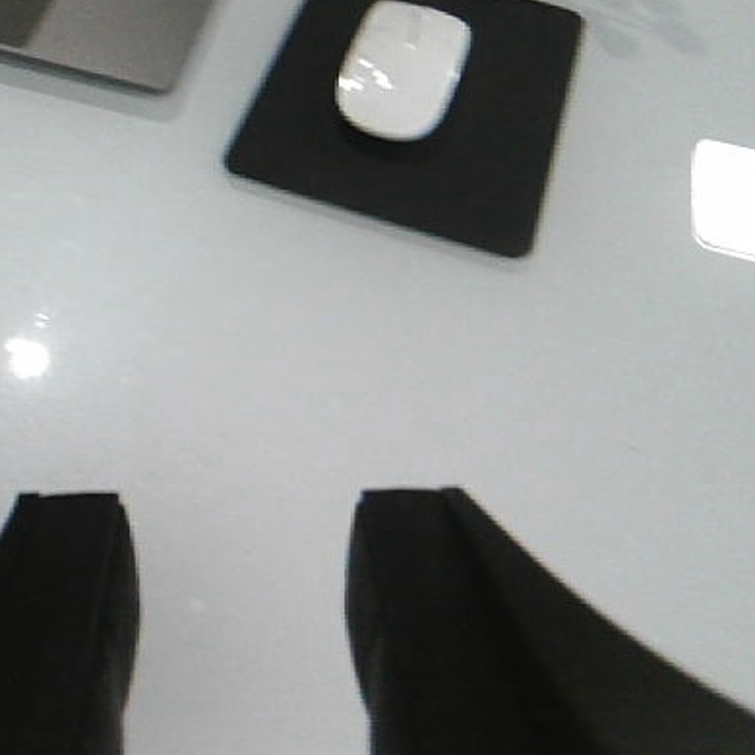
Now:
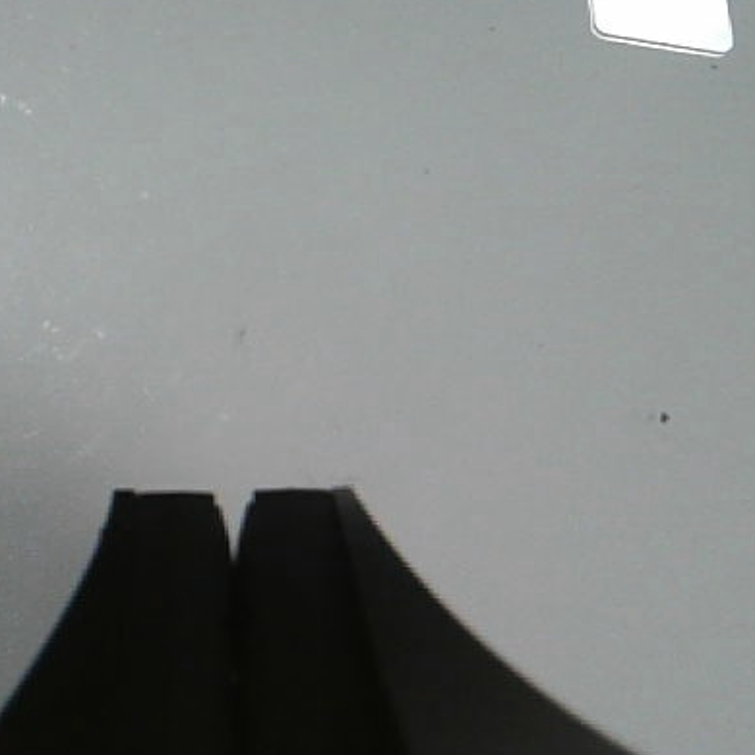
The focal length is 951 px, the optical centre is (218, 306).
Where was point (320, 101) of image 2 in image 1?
hidden
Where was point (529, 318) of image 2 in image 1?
out of view
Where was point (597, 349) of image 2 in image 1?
out of view
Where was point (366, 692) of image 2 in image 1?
on the gripper
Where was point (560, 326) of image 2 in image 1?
out of view
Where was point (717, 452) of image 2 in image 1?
out of view
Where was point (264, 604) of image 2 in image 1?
on the gripper
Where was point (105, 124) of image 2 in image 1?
[254, 524]
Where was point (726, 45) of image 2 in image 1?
out of view
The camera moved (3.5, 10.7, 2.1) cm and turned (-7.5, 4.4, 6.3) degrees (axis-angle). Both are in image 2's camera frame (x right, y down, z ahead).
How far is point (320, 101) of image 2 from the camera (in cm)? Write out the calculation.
In image 1: hidden, so can't triangulate
Depth ≈ 38.6 cm
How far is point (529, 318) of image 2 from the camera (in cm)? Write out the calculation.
In image 1: out of view, so can't triangulate
Depth ≈ 34.8 cm
